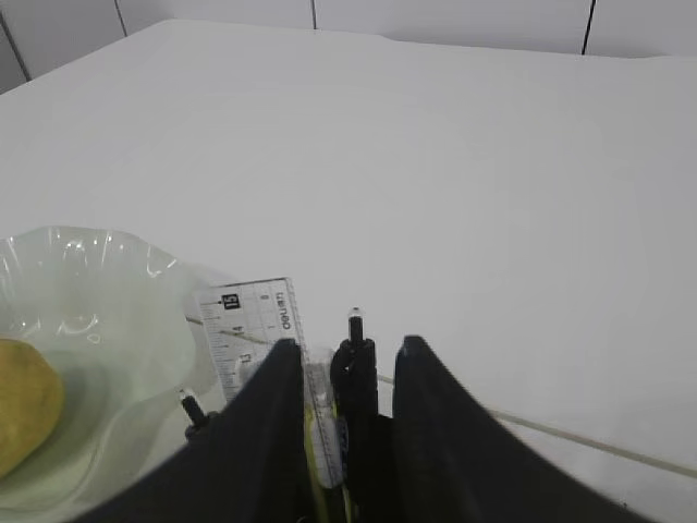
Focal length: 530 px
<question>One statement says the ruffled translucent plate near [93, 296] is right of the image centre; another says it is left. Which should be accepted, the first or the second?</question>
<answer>the second</answer>
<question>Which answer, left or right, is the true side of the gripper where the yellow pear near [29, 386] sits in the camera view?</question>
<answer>left</answer>
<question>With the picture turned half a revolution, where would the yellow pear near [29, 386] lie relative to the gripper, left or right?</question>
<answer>right</answer>
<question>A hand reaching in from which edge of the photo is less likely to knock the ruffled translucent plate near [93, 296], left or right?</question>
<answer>right</answer>
